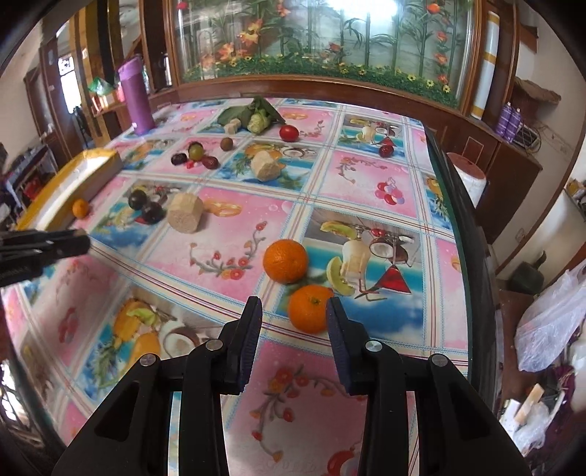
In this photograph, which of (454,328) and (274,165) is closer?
(454,328)

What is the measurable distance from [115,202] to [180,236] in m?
0.170

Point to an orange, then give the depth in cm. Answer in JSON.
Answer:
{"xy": [310, 310], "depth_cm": 14.3}

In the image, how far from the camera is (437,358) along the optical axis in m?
0.061

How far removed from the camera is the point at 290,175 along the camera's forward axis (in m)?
0.286

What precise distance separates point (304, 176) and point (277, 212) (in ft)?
0.256

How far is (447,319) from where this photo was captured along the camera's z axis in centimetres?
15.6

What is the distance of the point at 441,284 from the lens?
179 millimetres

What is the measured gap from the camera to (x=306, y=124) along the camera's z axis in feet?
1.308

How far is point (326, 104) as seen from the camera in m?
0.432

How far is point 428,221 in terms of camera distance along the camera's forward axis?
0.233m

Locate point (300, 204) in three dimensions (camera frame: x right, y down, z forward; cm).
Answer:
(1.1, -4.4, 24.8)

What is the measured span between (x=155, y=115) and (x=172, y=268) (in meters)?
0.631

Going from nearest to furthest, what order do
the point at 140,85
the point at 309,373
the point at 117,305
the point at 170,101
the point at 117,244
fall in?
the point at 309,373 < the point at 117,305 < the point at 117,244 < the point at 140,85 < the point at 170,101

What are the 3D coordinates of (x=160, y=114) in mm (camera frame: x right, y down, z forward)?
(-410, -406, 530)

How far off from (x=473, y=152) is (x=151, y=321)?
1.437 m

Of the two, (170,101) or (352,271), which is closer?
(352,271)

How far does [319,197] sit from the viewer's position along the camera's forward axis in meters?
0.256
